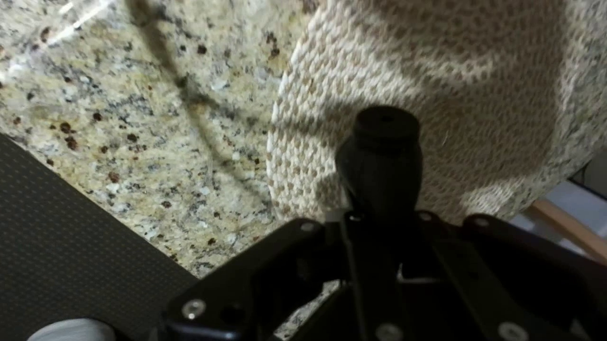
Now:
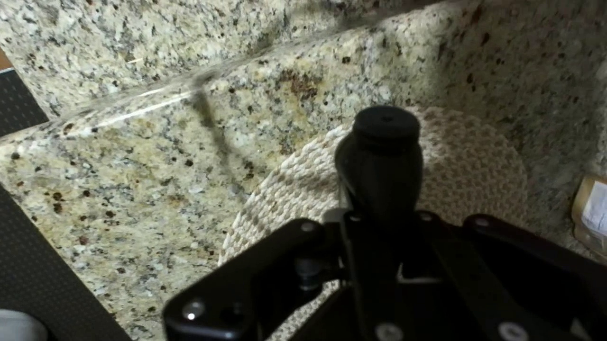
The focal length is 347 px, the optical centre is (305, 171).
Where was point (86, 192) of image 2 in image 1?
[96, 115]
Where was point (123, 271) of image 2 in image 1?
[168, 204]
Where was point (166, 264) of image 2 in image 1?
[212, 185]
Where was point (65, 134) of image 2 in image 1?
[45, 42]
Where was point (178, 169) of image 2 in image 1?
[191, 61]
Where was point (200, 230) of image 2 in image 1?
[238, 135]
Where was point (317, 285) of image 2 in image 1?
on the gripper
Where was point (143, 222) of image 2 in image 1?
[173, 140]
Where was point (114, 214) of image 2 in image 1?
[136, 136]
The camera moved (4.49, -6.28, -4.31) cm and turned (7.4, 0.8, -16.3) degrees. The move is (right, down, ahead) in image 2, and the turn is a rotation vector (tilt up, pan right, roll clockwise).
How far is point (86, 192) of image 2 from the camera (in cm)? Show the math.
Same point in image 1: (96, 115)
Lens distortion: small
With the camera's turn undone = (96, 115) rotated by (-7.4, -0.8, 16.3) degrees = (112, 103)
Disparity in y = 103 - 192 = -89 px
Pixels from centre = 103 - 171 = -68 px
Depth = (focal length × move down - pixels from centre × move ahead) / disparity = (347 × (-6.28) - (-68) × (-4.31)) / (-89) = (-2179.16 - 293.08) / (-89) = -2472.24 / (-89) = 27.8 cm
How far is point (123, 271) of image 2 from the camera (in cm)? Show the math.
Same point in image 1: (168, 204)
Lens distortion: small
With the camera's turn undone = (168, 204) rotated by (-7.4, -0.8, 16.3) degrees = (150, 208)
Disparity in y = 208 - 271 = -63 px
Pixels from centre = 208 - 171 = 37 px
Depth = (focal length × move down - pixels from centre × move ahead) / disparity = (347 × (-6.28) - 37 × (-4.31)) / (-63) = (-2179.16 - (-159.47)) / (-63) = -2019.69 / (-63) = 32.1 cm
